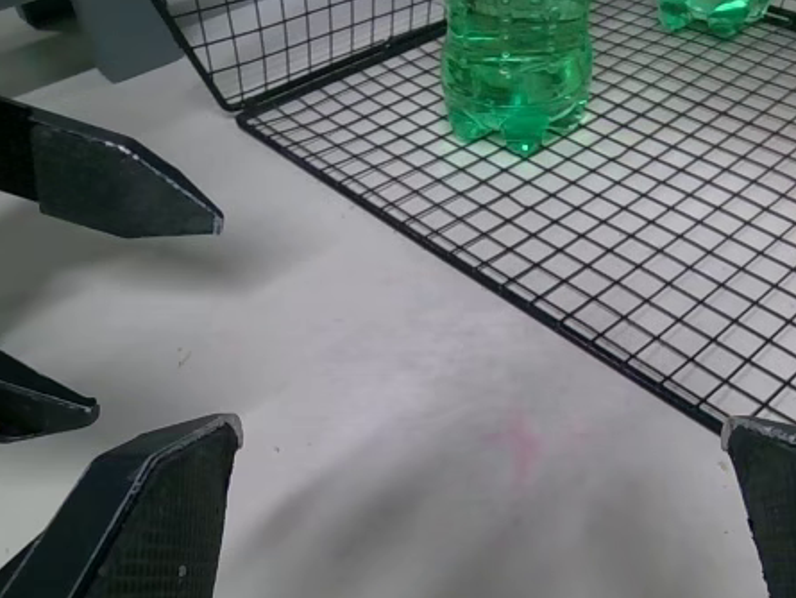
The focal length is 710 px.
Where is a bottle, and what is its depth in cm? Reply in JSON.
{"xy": [516, 51], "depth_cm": 26.2}
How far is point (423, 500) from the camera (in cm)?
18.7
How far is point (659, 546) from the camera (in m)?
0.174
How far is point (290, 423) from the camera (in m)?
0.206
